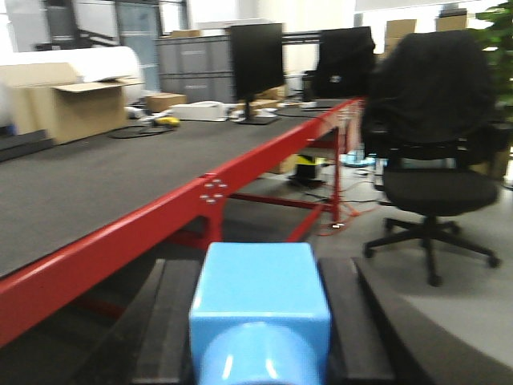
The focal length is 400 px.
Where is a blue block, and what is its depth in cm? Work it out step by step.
Location: (260, 318)
Opposite edges: (190, 314), (329, 314)
Size in the image = 329 − 190 = 139 px
Physical size ≈ 3.0 cm
Depth = focal length × physical size ÷ size in the image = 400 × 3.0 ÷ 139 = 8.6 cm
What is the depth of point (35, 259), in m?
0.713
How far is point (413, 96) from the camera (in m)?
2.353
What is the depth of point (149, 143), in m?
1.449
